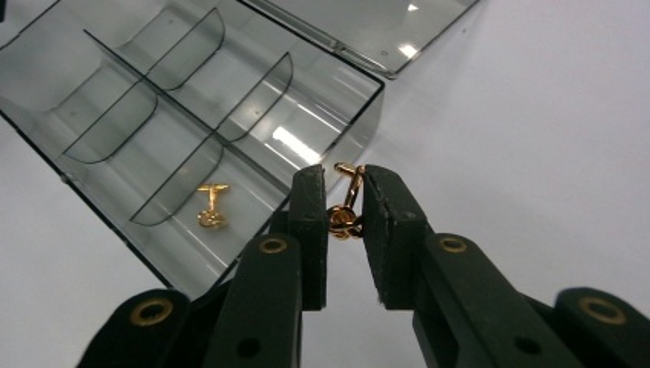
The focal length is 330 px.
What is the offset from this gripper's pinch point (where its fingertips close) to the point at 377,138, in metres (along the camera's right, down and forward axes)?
(0.021, -0.032, 0.076)

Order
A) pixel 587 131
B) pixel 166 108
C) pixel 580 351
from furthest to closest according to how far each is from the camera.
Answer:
pixel 166 108 > pixel 587 131 > pixel 580 351

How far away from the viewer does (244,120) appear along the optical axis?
0.650ft

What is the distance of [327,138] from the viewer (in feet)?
0.619

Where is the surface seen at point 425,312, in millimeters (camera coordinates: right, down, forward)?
(22, 28, 73)

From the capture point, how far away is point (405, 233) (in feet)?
0.239

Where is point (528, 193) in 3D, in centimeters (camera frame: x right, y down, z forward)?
(10.3, 0.5, 16.8)

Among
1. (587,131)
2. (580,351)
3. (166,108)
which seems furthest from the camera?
(166,108)

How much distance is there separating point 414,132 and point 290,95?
0.250 feet

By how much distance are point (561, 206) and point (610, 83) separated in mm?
80

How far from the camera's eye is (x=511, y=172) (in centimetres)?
17.3

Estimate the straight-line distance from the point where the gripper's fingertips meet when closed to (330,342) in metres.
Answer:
0.082

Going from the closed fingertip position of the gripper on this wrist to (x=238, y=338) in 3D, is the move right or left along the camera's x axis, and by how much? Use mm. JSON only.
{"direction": "left", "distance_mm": 21}

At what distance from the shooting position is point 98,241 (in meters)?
0.187

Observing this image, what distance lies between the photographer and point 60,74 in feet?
0.748

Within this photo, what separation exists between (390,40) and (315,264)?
0.578ft

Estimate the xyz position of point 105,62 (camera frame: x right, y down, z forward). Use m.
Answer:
(-0.149, -0.083, 0.225)

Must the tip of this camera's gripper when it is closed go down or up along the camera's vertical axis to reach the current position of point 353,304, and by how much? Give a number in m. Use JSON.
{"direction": "down", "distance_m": 0.052}

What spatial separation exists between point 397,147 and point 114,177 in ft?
0.545

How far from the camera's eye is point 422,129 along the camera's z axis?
0.612ft

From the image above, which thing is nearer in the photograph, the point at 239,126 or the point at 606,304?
the point at 606,304

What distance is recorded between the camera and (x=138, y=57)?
0.223m

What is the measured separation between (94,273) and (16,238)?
0.191 feet

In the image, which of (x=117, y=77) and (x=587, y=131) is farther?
(x=117, y=77)

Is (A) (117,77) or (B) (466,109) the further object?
(A) (117,77)

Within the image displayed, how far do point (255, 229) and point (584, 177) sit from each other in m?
0.171

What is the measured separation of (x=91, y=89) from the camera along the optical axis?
0.220 m
